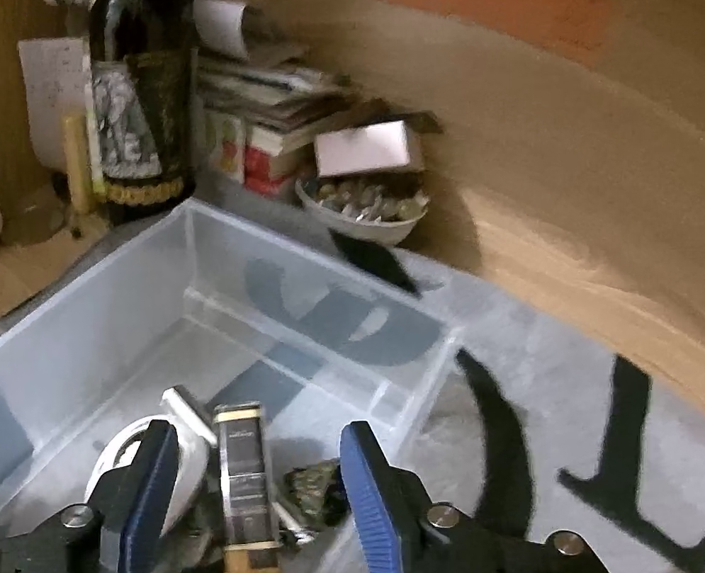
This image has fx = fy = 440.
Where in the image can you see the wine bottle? [137, 71]
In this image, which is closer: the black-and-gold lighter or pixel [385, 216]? black-and-gold lighter
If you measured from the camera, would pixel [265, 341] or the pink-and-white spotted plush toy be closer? Not in view
